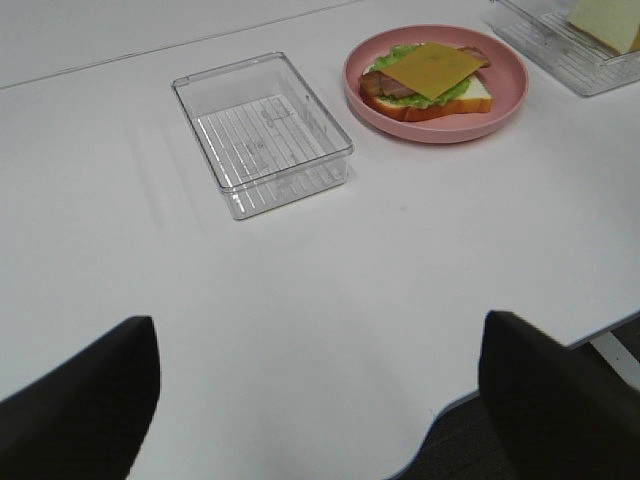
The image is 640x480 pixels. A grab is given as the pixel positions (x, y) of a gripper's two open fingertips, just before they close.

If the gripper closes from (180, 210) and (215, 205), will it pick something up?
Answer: No

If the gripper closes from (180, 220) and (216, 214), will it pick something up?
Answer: No

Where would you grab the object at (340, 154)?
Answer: [[193, 162], [214, 158]]

